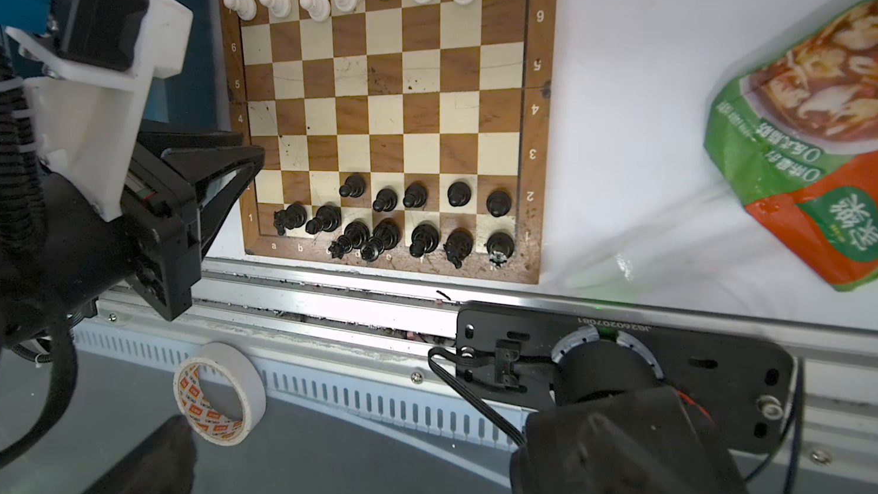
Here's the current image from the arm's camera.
Sliding the tape roll over to the snack bag at pixel (835, 132) would move it in the image in this vertical direction: up.
To line up with the gripper, the tape roll should be shifted sideways, as seen in the image, to the right.
Horizontally in the image, the board at pixel (403, 92) is, relative to the snack bag at pixel (835, 132), to the left.
In distance from the camera, the tape roll compared with the snack bag at pixel (835, 132) is farther.
The board at pixel (403, 92) is the target; the vertical direction the tape roll needs to travel in the image is up.
toward the tape roll, the camera-relative depth direction for the board at pixel (403, 92): farther
